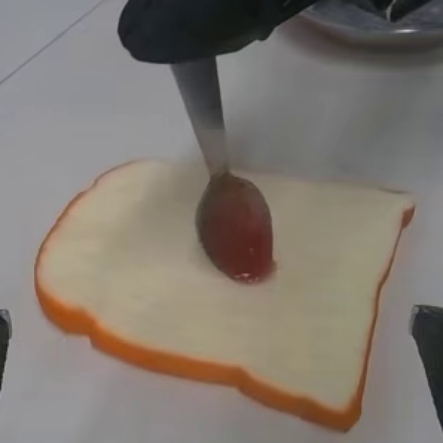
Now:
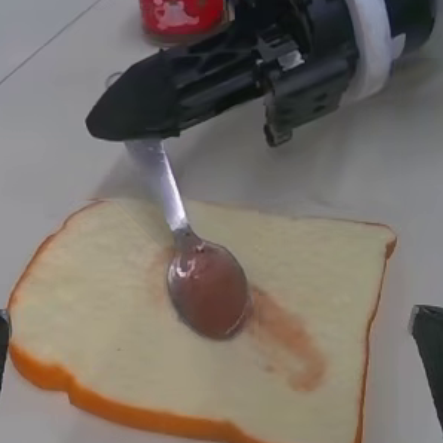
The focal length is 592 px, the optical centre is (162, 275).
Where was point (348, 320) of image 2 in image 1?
[361, 279]
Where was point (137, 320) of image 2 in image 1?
[159, 271]
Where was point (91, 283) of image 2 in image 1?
[117, 236]
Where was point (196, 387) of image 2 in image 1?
[211, 334]
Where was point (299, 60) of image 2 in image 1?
moved
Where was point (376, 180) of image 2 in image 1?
[401, 150]
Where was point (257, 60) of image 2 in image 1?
moved
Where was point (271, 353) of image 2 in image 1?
[284, 306]
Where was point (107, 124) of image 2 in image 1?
moved
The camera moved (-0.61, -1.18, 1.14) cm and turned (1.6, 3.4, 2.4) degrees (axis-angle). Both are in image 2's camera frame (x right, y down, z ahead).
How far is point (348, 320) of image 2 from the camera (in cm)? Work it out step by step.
Same point in image 1: (361, 279)
Lens distortion: small
Without the rotation = (361, 279) rotated by (-1.6, -3.4, -2.4) degrees = (323, 288)
Disparity in y = 288 - 320 = -32 px
Pixels from centre = 288 - 275 = 13 px
Depth = (focal length * move down - pixels from centre * move ahead) / disparity = (592 * (-1.18) - 13 * 1.14) / (-32) = (-698.56 - 14.82) / (-32) = -713.38 / (-32) = 22.3 cm
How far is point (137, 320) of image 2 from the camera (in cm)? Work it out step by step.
Same point in image 1: (159, 271)
Lens distortion: small
Without the rotation = (159, 271) rotated by (-1.6, -3.4, -2.4) degrees = (124, 288)
Disparity in y = 288 - 320 = -32 px
Pixels from centre = 288 - 275 = 13 px
Depth = (focal length * move down - pixels from centre * move ahead) / disparity = (592 * (-1.18) - 13 * 1.14) / (-32) = (-698.56 - 14.82) / (-32) = -713.38 / (-32) = 22.3 cm
